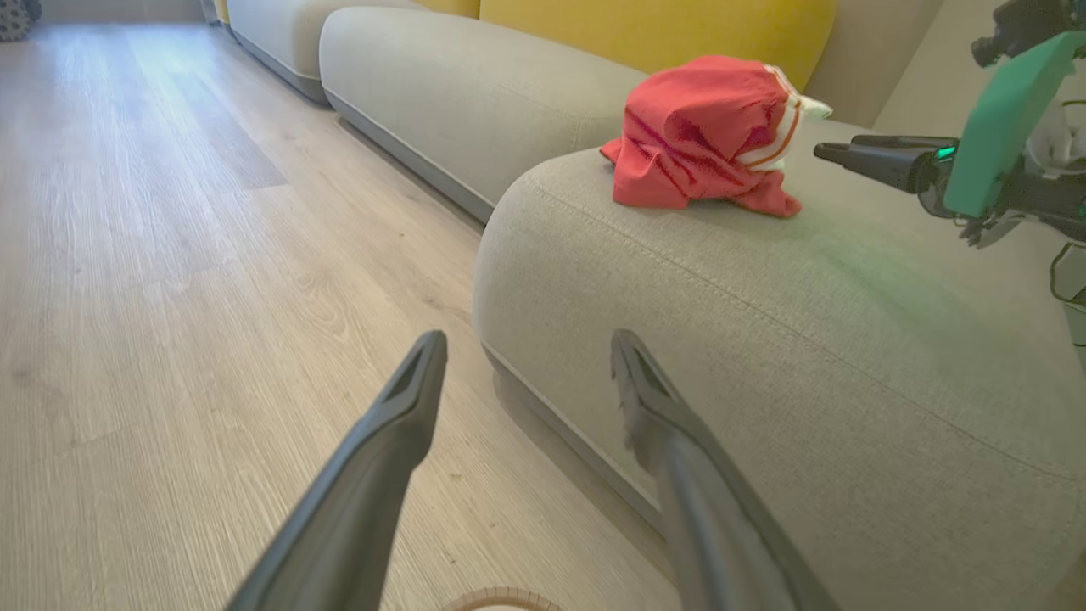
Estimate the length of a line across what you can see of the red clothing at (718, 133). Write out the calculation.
Actual span ≈ 14.0 cm
Opposite edges: (623, 127), (790, 139)
Span in pixels = √((790 - 623)² + (139 - 127)²) = 167 px
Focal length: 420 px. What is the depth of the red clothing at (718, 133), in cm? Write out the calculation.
Distance = focal length × actual span / span in pixels = 420 × 14.0 / 167 = 35.2 cm
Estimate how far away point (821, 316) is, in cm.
29.7
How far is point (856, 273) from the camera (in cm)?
32.5
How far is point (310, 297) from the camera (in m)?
0.73
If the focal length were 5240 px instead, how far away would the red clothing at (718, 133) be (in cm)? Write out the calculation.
Distance = focal length × actual span / span in pixels = 5240 × 14.0 / 167 = 439.3 cm
